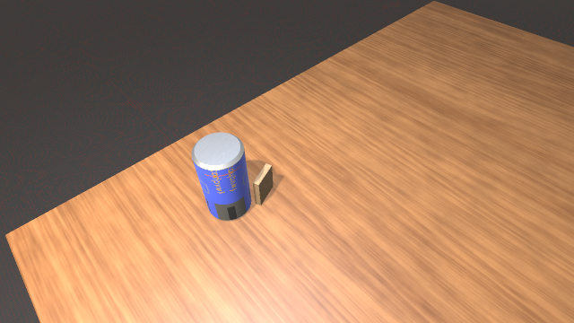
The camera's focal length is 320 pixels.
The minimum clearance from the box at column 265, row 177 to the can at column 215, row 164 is 0.006 m.
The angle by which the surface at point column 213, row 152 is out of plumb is 90°.
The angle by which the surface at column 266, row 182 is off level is 89°.
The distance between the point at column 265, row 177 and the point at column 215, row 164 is 0.102 m.
